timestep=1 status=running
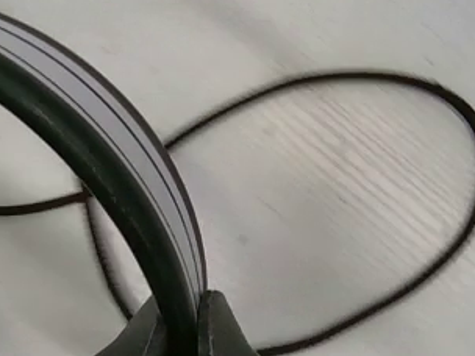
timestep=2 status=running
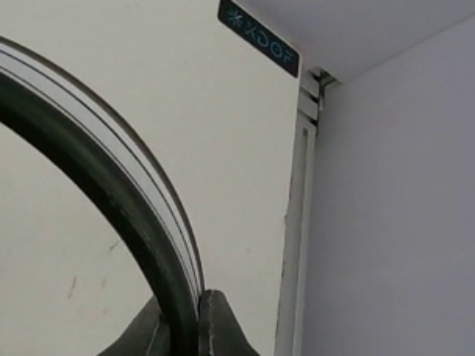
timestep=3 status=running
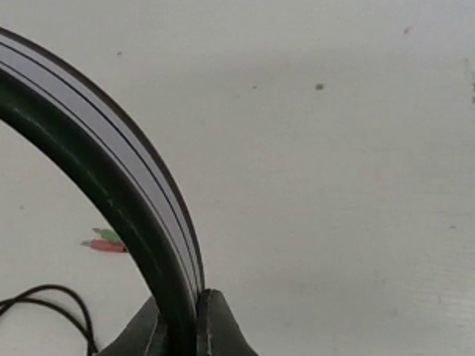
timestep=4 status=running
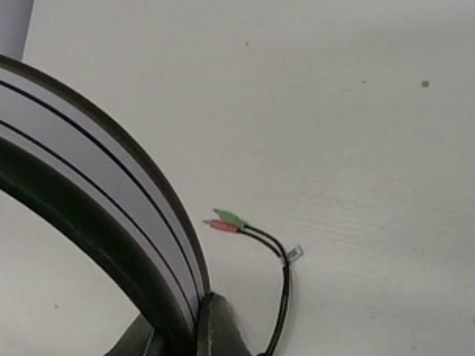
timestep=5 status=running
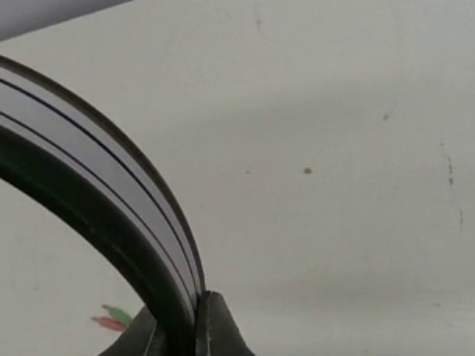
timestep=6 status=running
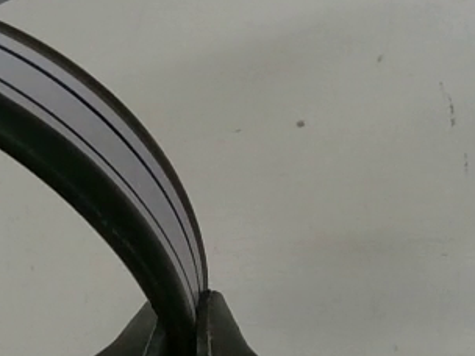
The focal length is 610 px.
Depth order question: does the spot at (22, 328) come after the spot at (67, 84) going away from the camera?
Yep.

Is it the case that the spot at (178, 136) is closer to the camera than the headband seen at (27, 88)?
Nope.

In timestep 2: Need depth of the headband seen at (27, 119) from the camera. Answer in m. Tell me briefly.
Looks like 0.109 meters.

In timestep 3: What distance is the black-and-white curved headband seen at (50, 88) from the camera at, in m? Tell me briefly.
Looks like 0.118 meters.

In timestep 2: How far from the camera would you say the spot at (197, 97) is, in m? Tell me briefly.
Estimated at 0.531 meters.

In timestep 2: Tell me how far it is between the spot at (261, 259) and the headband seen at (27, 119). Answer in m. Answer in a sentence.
That's roughly 0.425 meters.

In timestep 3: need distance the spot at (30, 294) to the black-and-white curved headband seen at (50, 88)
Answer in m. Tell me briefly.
Approximately 0.484 meters.

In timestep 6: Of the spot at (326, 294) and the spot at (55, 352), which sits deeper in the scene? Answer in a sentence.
The spot at (55, 352) is deeper.

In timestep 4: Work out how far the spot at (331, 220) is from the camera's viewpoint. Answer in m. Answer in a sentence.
It's roughly 0.511 meters from the lens.

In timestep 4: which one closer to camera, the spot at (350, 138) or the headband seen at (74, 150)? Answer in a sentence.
The headband seen at (74, 150) sits closer.

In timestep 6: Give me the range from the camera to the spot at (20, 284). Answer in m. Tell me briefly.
About 0.608 meters.

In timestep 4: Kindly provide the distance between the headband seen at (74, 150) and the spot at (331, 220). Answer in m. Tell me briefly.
~0.419 meters

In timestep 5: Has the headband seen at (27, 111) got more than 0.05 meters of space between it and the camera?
Yep.

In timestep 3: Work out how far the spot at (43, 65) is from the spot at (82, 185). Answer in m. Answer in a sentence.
I'd say 0.033 meters.

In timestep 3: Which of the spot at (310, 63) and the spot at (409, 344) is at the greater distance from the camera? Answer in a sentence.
It would be the spot at (310, 63).

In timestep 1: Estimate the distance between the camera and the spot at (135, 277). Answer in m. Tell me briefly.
Maybe 0.260 meters.

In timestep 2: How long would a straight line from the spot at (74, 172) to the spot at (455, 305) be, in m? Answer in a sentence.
They're about 0.427 meters apart.

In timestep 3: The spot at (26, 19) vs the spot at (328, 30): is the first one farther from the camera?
Yep.

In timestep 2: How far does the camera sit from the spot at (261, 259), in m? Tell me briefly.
About 0.522 meters.

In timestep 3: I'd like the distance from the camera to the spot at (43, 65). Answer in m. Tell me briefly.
Depth: 0.126 meters.

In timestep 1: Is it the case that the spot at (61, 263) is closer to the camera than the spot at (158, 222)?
Nope.

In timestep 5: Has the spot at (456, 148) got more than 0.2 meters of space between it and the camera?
Yep.

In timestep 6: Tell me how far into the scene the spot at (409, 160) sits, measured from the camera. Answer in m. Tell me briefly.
0.427 meters from the camera.

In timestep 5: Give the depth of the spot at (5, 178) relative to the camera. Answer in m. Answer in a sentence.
It's about 0.101 meters away.

